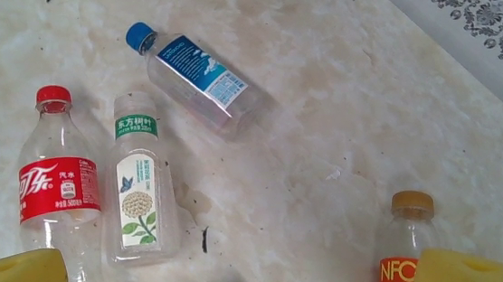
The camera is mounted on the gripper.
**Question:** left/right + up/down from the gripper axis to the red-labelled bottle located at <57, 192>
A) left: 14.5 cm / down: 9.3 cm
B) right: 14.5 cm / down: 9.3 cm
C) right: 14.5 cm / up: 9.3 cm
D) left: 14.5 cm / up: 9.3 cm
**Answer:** A

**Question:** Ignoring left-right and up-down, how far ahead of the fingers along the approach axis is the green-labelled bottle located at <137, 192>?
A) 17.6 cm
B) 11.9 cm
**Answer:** A

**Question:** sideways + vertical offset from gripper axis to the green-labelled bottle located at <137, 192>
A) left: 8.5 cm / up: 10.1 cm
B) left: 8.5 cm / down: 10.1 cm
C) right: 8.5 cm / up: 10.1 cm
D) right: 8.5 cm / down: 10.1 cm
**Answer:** B

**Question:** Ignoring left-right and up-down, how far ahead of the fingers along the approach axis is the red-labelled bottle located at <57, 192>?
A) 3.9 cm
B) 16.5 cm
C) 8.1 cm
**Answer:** B

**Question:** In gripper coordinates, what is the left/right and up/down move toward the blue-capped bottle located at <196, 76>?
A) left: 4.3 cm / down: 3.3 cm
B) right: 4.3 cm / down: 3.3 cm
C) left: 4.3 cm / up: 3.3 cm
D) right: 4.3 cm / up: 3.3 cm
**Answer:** A

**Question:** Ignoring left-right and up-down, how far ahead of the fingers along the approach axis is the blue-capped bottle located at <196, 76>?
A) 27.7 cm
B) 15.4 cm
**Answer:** A

